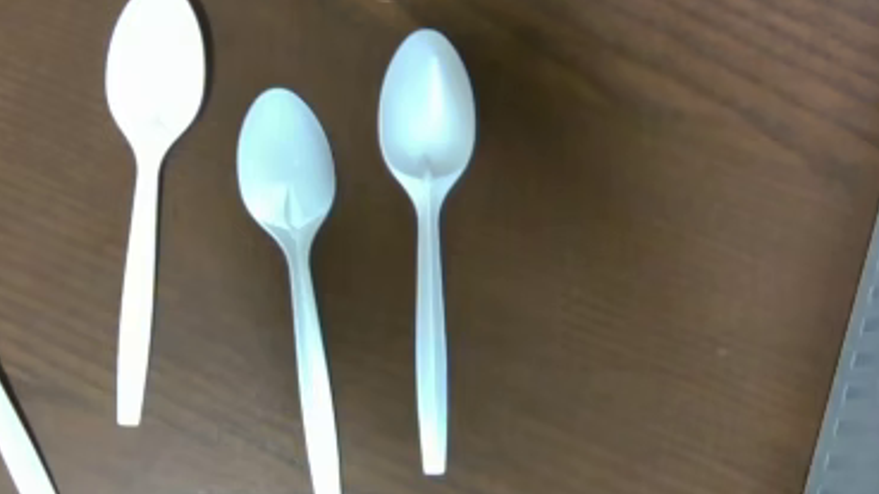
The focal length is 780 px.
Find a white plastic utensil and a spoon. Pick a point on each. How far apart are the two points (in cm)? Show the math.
White plastic utensil: at (154, 75), depth ~ 29.7 cm
Spoon: at (423, 91), depth ~ 29.2 cm
Difference in the image plane ~ 10.3 cm
Depth difference = 29.7 - 29.2 = 0.5 cm
Total distance = sqrt(difference in the image plane**2 + depth difference**2) = sqrt(10.3**2 + 0.5**2) = 10.3 cm
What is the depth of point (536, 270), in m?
0.303
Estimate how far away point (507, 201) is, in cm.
30.5
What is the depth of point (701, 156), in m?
0.310
